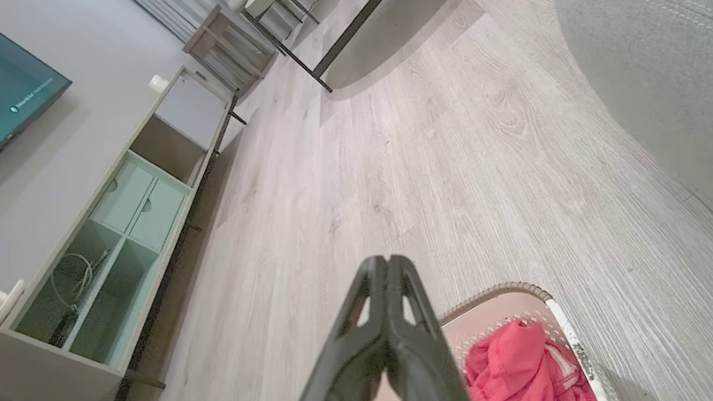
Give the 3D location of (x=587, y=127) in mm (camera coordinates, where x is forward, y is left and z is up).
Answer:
(710, -390, 123)

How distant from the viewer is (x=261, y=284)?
1.364m

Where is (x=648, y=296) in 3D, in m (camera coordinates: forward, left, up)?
(0.500, -0.350, -0.115)

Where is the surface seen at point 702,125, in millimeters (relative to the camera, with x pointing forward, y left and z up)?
(284, -239, 51)

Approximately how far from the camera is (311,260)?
120.7 cm

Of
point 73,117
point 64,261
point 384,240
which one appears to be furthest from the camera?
point 73,117

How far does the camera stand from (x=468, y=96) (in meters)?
1.064

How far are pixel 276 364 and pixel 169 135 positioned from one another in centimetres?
169.8

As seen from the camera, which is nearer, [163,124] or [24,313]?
[24,313]

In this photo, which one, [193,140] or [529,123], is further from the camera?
[193,140]

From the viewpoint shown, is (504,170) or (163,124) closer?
(504,170)

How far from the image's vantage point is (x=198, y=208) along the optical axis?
8.644ft

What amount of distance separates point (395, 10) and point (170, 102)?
134.3 cm

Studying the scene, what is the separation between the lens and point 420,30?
155.7cm

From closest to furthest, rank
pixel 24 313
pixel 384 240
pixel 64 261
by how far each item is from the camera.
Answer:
pixel 384 240 < pixel 24 313 < pixel 64 261

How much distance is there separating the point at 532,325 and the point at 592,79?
287 millimetres

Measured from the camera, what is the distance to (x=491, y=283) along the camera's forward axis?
27.03 inches

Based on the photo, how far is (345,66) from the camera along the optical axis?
2.014 meters

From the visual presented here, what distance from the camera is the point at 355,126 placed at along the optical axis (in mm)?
1511

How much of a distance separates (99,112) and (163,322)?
66.66 inches

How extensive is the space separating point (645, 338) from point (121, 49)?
3.879m

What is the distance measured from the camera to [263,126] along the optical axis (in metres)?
2.544

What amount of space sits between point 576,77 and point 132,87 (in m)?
3.282
